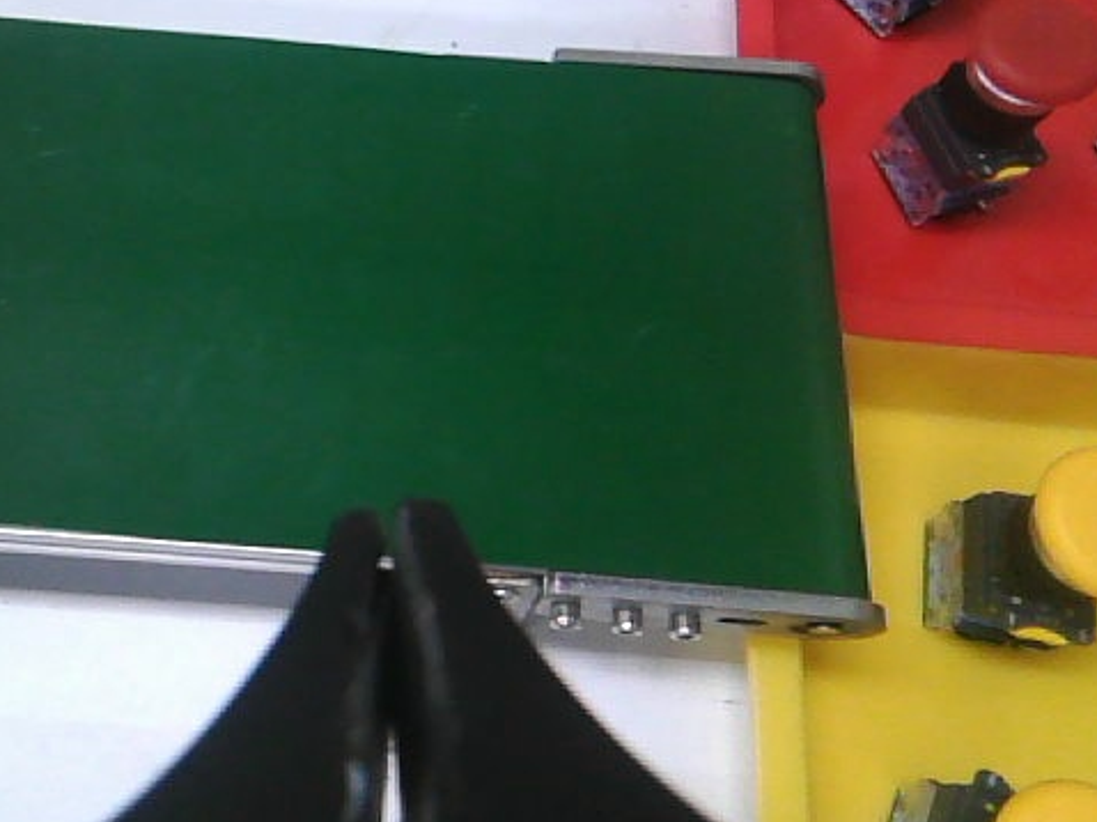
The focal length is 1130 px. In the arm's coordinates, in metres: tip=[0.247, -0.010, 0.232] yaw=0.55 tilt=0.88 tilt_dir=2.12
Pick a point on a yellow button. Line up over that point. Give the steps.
Yellow button: at (1079, 508)
Where the gripper would land: (415, 778)
Gap right in the picture ~ 0.156 m
Gap up in the picture ~ 0.056 m
Picture right, in the arm's axes = (cos(yaw), sin(yaw)) = (cos(0.55), sin(0.55)) = (0.853, 0.523)
Picture up, in the arm's axes = (-sin(yaw), cos(yaw)) = (-0.523, 0.853)
Move = gap right * picture right + gap up * picture up = 0.156 * (0.853, 0.523) + 0.056 * (-0.523, 0.853) = (0.104, 0.129) m
Target = tip + move = (0.247, -0.010) + (0.104, 0.129) = (0.351, 0.119) m
Length of the move = sqrt(0.104**2 + 0.129**2) = 0.166 m
Lined up to begin with (within 0.02 m)? 0.166 >= 0.02, so no
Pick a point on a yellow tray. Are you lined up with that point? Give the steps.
Yellow tray: at (861, 717)
Where the gripper would land: (415, 778)
Gap right in the picture ~ 0.125 m
Gap up in the picture ~ 0.022 m
Picture right, in the arm's axes = (cos(yaw), sin(yaw)) = (cos(0.55), sin(0.55)) = (0.853, 0.523)
Picture up, in the arm's axes = (-sin(yaw), cos(yaw)) = (-0.523, 0.853)
Move = gap right * picture right + gap up * picture up = 0.125 * (0.853, 0.523) + 0.022 * (-0.523, 0.853) = (0.095, 0.084) m
Target = tip + move = (0.247, -0.010) + (0.095, 0.084) = (0.342, 0.074) m
Length of the move = sqrt(0.095**2 + 0.084**2) = 0.127 m
Lined up (within 0.02 m)? 0.127 >= 0.02, so no
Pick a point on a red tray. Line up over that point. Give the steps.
Red tray: at (1029, 274)
Where the gripper would land: (415, 778)
Gap right in the picture ~ 0.206 m
Gap up in the picture ~ 0.159 m
Picture right, in the arm's axes = (cos(yaw), sin(yaw)) = (cos(0.55), sin(0.55)) = (0.853, 0.523)
Picture up, in the arm's axes = (-sin(yaw), cos(yaw)) = (-0.523, 0.853)
Move = gap right * picture right + gap up * picture up = 0.206 * (0.853, 0.523) + 0.159 * (-0.523, 0.853) = (0.093, 0.243) m
Target = tip + move = (0.247, -0.010) + (0.093, 0.243) = (0.340, 0.233) m
Length of the move = sqrt(0.093**2 + 0.243**2) = 0.260 m
Lined up to begin with (within 0.02 m)? 0.260 >= 0.02, so no
